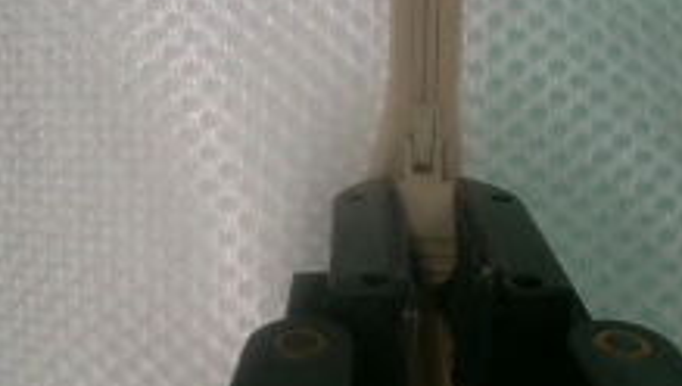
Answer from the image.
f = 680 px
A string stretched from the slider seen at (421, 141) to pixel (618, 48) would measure 1.8 inches.
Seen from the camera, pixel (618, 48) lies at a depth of 4.8 inches.
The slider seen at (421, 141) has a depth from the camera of 4.1 inches.
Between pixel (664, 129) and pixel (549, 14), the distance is 1.2 inches.
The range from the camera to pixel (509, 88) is 4.4 inches.
